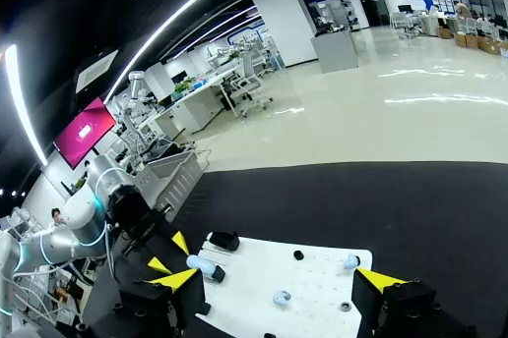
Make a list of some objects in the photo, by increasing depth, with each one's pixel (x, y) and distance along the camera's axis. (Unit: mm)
light blue plastic part: [351, 261]; 221 mm
light blue plastic part: [282, 298]; 245 mm
light blue plastic part: [208, 268]; 282 mm
black plastic part: [229, 242]; 322 mm
office chair: [247, 93]; 2950 mm
white desk: [186, 109]; 3351 mm

